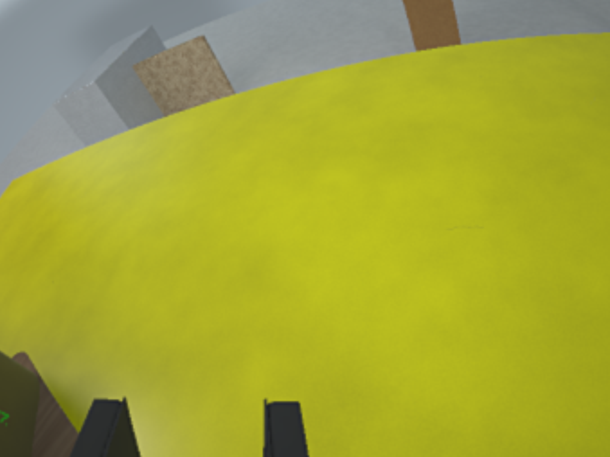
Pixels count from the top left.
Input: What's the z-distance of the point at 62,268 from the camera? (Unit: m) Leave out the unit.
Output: 0.233
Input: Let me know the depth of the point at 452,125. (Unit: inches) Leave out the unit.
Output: 7.8
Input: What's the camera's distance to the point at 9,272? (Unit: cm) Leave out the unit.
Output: 26.1
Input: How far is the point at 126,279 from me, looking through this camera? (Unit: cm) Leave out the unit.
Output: 20.1
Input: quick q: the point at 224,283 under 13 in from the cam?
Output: Yes
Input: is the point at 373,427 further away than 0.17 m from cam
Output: No
